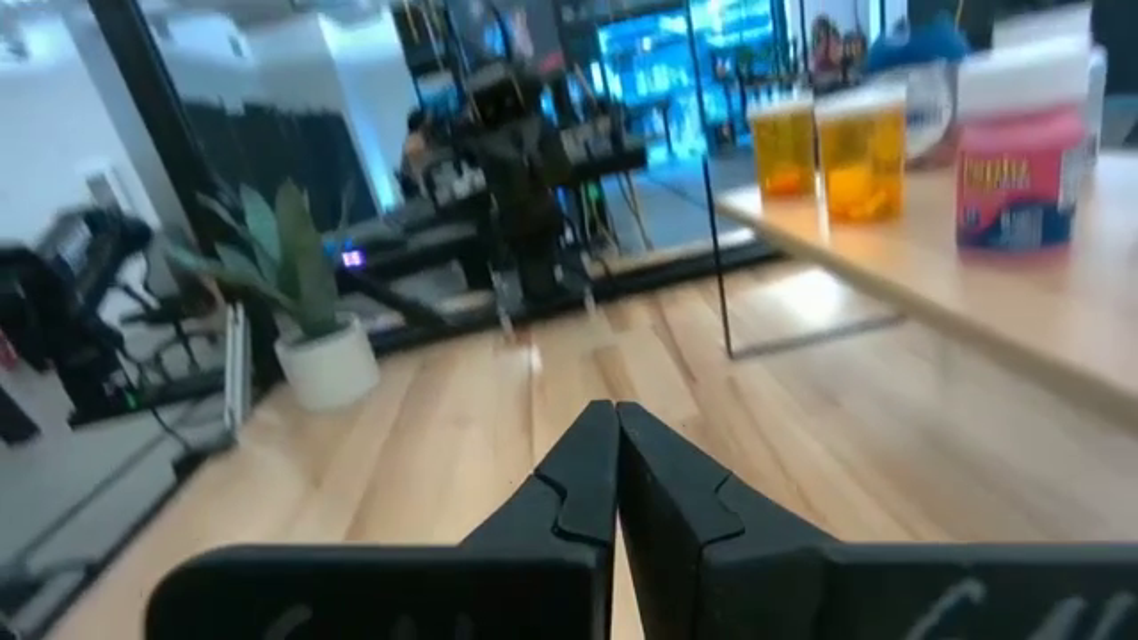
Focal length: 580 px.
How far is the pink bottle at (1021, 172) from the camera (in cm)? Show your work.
Actual size ≈ 7.4 cm
Edge pixels: (1020, 251), (1025, 47)
Apparent size = √((1025 - 1020)² + (251 - 47)²) = 204 px
Distance = focal length · actual size / apparent size = 580 · 7.4 / 204 = 21.0 cm
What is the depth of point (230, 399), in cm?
65.8
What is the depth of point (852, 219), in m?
0.319
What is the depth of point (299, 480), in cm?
48.5
